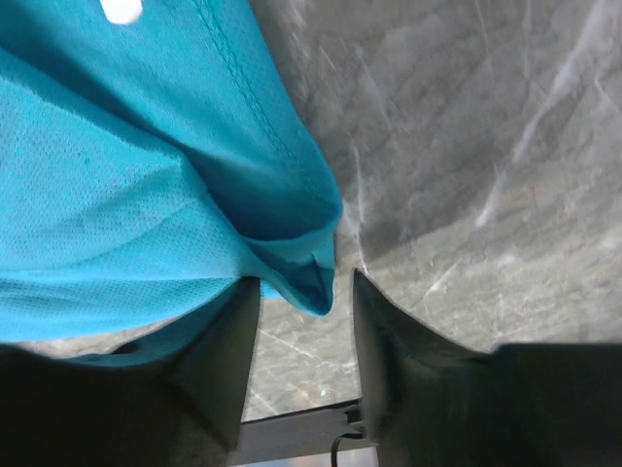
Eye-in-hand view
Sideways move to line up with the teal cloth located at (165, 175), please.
left 40 mm
